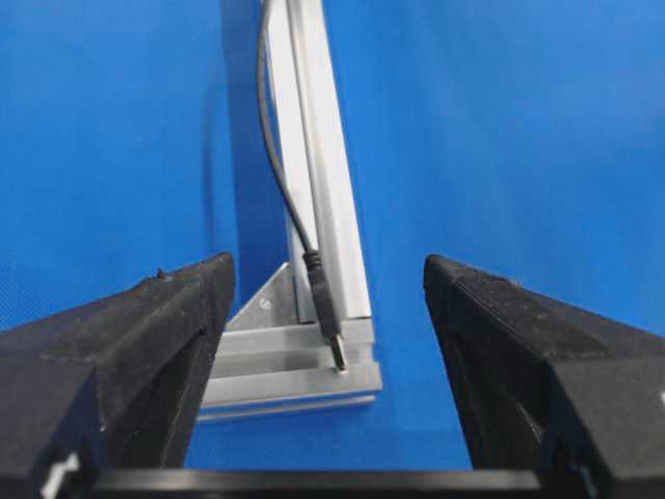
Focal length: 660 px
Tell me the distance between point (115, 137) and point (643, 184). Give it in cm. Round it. 25 centimetres.
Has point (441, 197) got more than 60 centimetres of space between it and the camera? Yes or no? No.
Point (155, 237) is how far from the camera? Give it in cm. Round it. 28 centimetres.
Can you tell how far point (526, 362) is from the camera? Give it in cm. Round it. 9 centimetres.
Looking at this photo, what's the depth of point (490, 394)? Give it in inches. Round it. 5 inches.
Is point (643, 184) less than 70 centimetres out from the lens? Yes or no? Yes.
